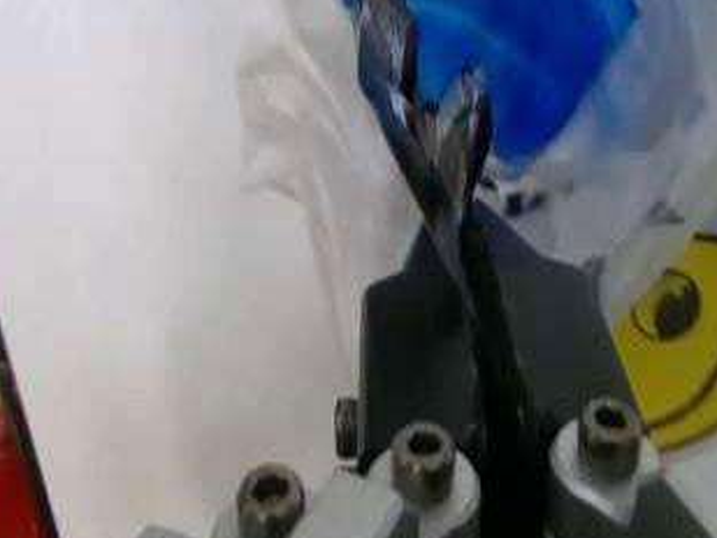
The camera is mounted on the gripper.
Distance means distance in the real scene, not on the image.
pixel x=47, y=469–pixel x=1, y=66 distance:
0.342 meters
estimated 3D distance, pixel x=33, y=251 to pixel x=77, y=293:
0.081 meters
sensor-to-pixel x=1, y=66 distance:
0.762 meters
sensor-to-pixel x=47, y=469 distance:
0.869 meters
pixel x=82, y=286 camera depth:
0.740 meters
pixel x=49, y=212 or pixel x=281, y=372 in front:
pixel x=281, y=372
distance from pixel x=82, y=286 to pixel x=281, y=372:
0.274 meters
